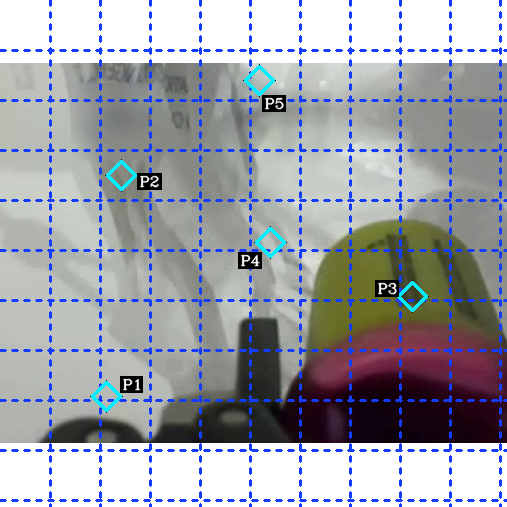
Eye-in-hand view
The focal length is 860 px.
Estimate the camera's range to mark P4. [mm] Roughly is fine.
319
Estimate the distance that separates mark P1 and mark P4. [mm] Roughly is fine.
117
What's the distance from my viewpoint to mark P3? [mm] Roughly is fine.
155
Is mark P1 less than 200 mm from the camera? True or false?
False.
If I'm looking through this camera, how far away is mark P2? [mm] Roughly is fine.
324
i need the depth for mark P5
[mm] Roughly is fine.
294
